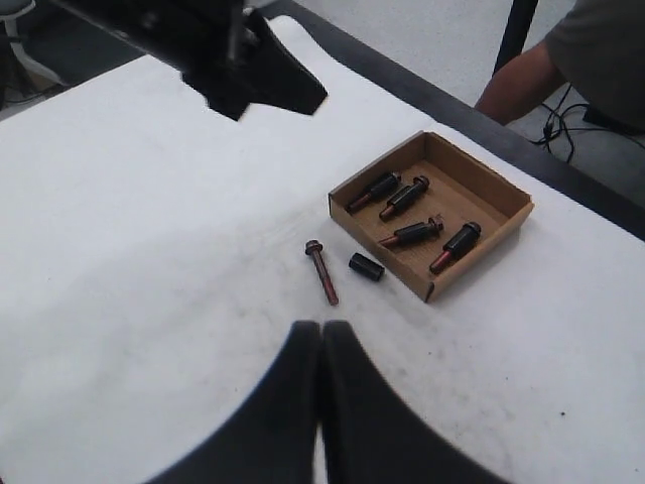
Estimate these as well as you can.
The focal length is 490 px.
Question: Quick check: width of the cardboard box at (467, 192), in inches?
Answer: 6.2 inches

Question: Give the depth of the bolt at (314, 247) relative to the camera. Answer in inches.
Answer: 20.3 inches

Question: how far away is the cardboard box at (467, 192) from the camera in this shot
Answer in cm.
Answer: 57.1 centimetres

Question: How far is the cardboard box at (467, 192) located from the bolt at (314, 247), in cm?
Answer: 19.3 centimetres

